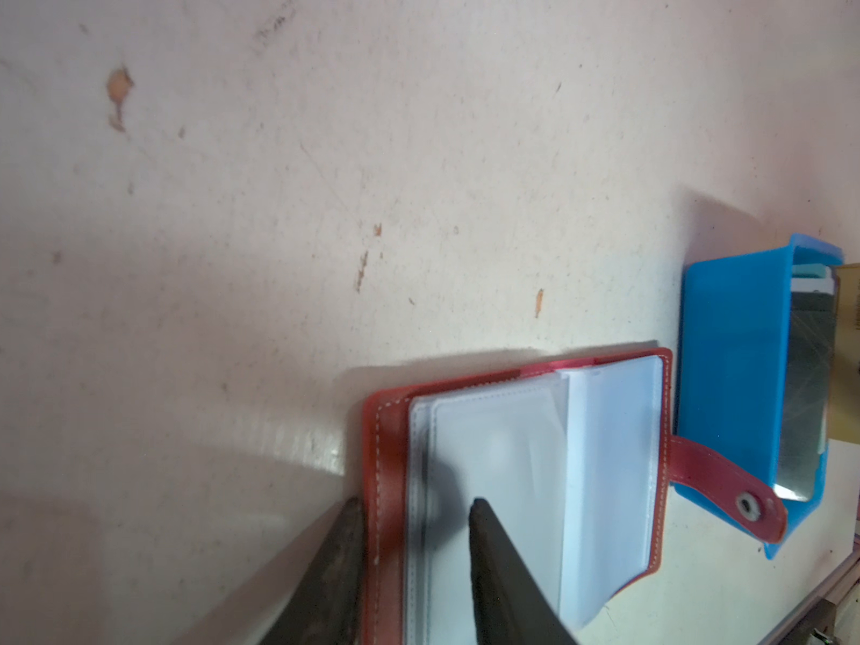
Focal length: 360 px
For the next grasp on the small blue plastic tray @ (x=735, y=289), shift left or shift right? right
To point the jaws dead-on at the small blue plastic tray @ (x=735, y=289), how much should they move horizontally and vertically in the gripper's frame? right by 15.1 centimetres / up by 2.2 centimetres
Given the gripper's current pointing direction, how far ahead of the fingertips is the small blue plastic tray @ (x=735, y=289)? 9.3 centimetres
